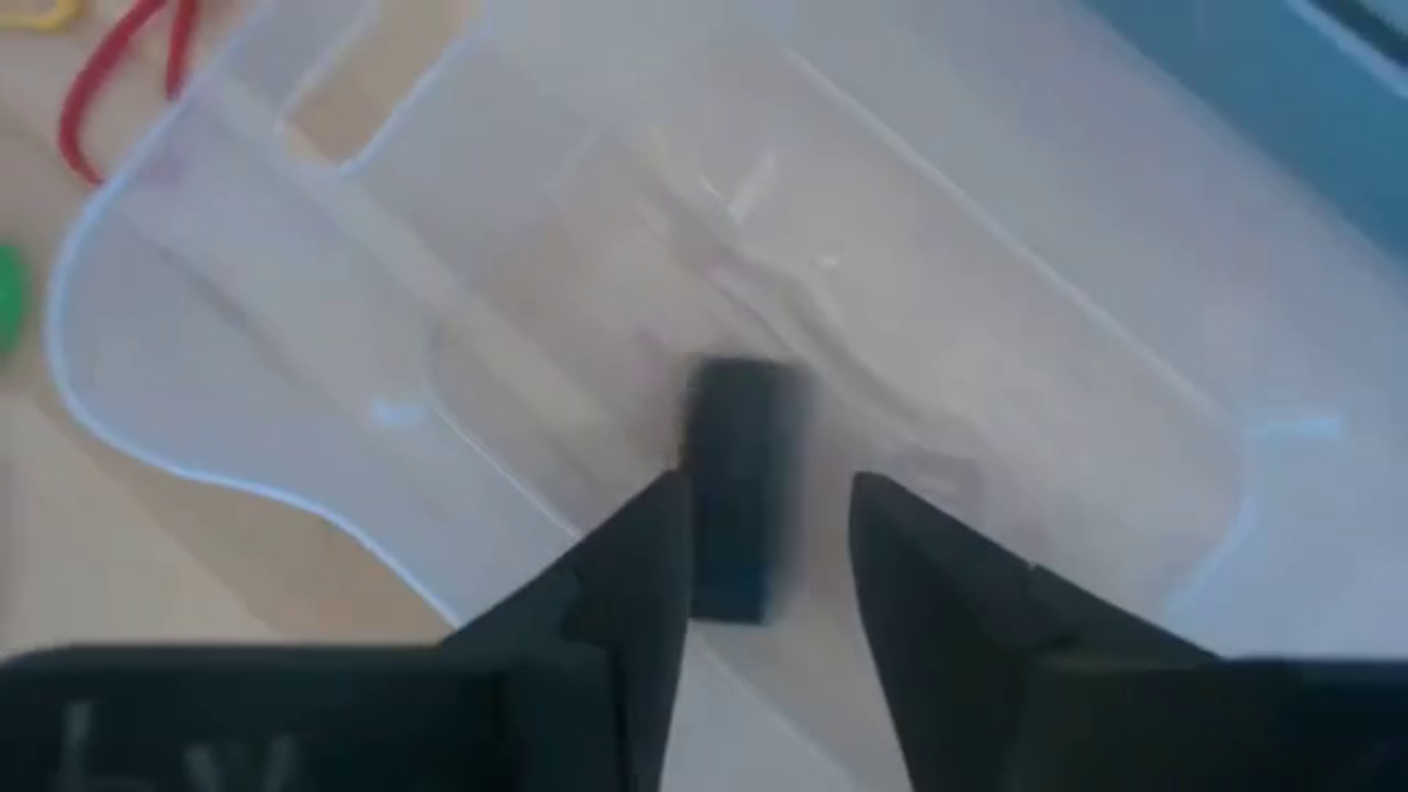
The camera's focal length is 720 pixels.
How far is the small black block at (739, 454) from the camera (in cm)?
14.5
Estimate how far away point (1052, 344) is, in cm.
15.8
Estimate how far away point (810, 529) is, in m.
0.161
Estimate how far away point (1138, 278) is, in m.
0.157
